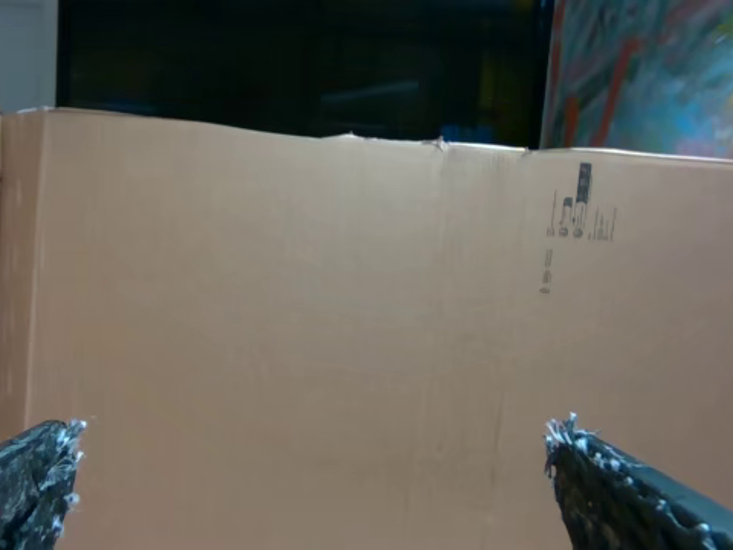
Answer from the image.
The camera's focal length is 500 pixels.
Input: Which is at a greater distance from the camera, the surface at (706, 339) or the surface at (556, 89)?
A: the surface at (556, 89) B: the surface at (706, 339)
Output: A
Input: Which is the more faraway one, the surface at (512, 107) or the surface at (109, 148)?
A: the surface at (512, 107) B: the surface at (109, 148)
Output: A
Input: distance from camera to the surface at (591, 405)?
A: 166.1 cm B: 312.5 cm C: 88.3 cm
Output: C
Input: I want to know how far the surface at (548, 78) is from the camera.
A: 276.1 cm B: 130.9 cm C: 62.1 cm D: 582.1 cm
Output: A
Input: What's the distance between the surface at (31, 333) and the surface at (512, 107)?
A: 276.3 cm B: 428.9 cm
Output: A
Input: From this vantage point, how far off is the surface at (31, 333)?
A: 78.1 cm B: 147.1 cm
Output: A
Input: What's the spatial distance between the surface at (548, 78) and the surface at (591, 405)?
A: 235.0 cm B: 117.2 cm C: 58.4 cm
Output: A
